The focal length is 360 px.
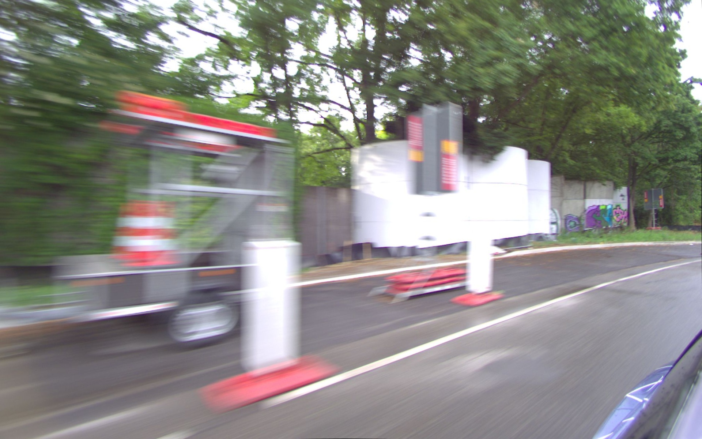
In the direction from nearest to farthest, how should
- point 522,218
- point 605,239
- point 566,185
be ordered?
point 522,218
point 605,239
point 566,185

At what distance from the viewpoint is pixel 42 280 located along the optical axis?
315 inches

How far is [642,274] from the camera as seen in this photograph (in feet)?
30.6

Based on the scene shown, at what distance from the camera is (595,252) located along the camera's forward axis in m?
14.3

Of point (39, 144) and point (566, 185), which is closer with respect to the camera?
point (39, 144)

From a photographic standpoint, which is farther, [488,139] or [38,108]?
[488,139]

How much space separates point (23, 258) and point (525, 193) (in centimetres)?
1683

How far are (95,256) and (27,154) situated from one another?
5.32 meters

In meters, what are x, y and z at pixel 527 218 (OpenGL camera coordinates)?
(7.93, -0.14, -15.90)

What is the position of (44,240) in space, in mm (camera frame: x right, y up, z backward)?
(-6872, -540, -8253)

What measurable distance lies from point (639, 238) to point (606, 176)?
1402 cm

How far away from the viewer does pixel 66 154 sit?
8022 millimetres

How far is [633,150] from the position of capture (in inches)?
1009

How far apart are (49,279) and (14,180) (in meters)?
2.17

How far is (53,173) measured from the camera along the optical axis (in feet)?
26.8

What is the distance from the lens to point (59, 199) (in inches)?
334

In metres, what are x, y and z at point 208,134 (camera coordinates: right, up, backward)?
(-1.58, 0.89, -4.17)

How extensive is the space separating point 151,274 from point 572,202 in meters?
31.1

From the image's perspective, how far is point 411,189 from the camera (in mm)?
7698

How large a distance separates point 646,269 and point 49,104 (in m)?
15.3

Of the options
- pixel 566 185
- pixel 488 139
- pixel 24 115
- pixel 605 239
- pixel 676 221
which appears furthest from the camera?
pixel 676 221

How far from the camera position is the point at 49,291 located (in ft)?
26.7

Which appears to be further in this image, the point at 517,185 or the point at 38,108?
the point at 517,185
